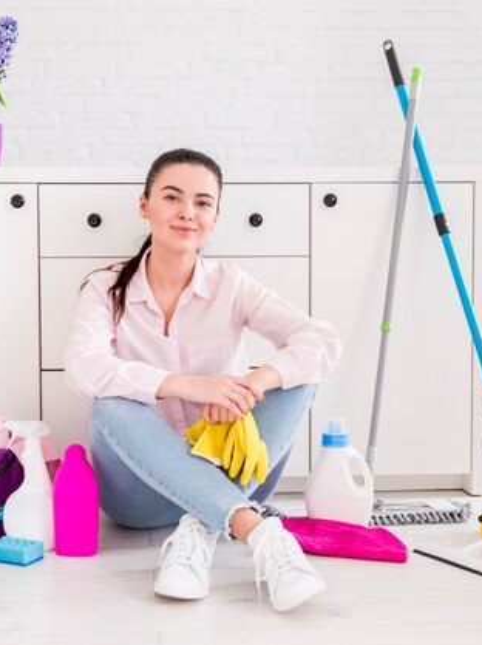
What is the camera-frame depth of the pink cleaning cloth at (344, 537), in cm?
190.2
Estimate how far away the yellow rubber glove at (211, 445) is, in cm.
182.4
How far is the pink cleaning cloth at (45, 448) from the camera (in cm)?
211.4
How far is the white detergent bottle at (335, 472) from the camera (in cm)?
203.5
